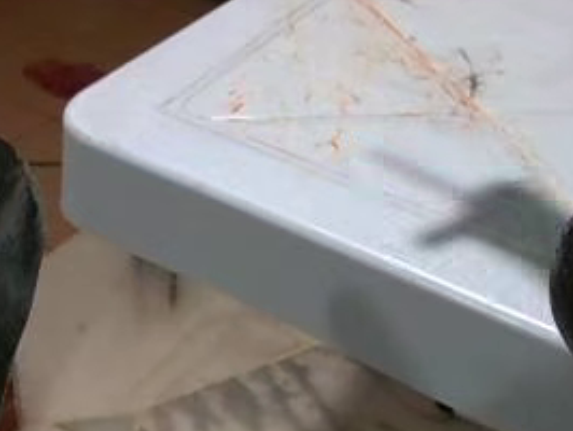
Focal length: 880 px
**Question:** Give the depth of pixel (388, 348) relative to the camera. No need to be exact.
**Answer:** 273 mm

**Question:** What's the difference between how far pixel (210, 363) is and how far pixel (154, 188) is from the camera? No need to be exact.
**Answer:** 838 mm

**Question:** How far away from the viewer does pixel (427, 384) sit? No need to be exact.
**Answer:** 271 mm

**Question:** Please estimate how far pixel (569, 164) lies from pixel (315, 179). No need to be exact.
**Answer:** 93 mm

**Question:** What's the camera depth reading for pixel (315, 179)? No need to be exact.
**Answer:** 285 mm

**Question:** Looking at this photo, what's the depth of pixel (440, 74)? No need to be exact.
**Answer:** 352 mm

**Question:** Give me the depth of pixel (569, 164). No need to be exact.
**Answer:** 310 mm

